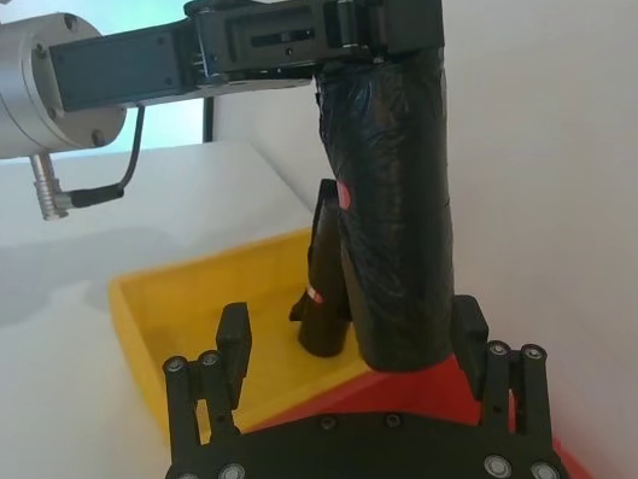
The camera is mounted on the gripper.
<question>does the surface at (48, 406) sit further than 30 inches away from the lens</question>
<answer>No</answer>
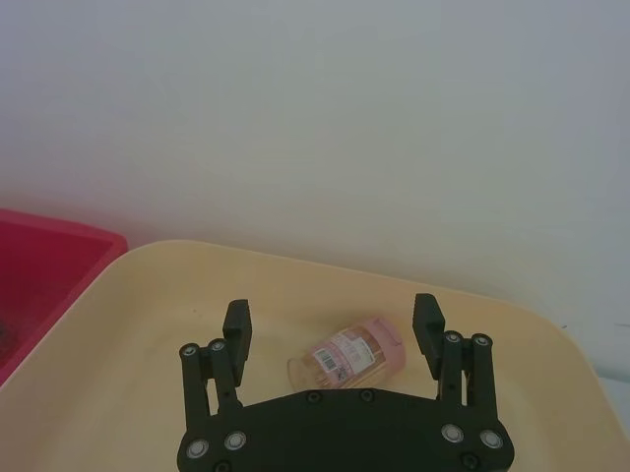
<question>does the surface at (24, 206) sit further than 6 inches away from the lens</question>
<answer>Yes</answer>
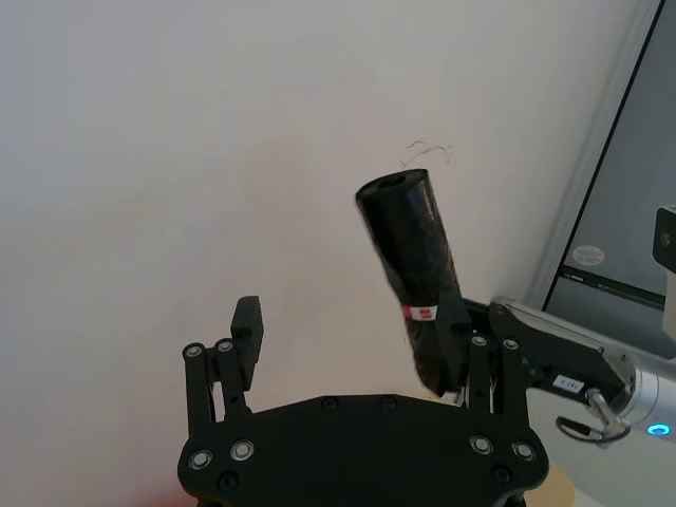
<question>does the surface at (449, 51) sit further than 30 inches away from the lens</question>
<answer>No</answer>
